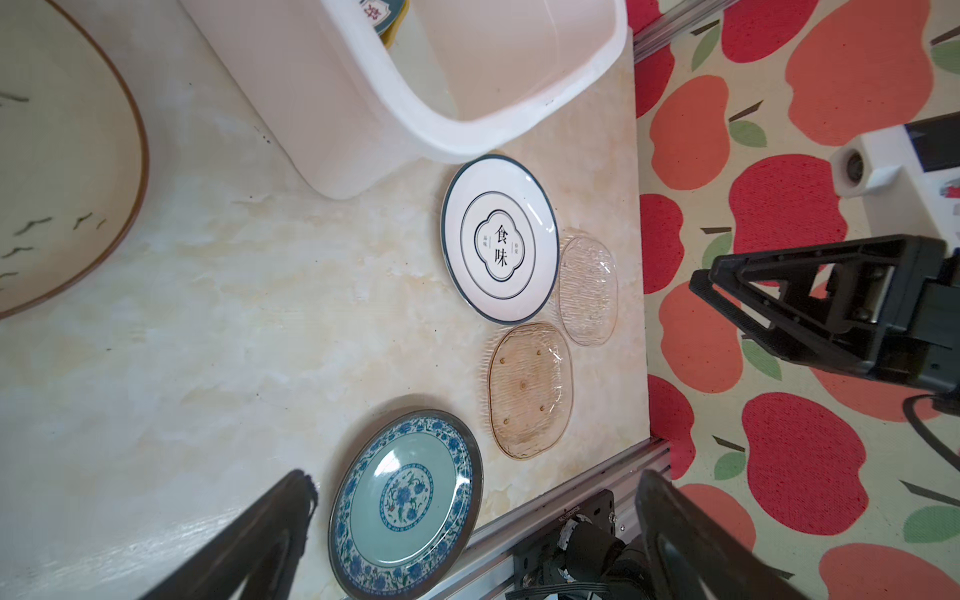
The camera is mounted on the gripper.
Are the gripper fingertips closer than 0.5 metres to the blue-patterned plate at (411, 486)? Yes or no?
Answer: Yes.
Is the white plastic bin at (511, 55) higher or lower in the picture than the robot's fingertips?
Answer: Higher.
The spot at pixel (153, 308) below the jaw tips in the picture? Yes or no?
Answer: No.
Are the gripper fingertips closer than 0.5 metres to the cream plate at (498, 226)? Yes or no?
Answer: Yes.
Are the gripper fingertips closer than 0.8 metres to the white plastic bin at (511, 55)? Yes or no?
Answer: Yes.
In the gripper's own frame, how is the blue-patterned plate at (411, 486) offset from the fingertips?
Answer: 0.054 metres to the left, then 0.202 metres down, then 0.143 metres forward.
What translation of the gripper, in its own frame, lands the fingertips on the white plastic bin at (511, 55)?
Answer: 0.040 metres to the right, then 0.131 metres up, then 0.296 metres forward.
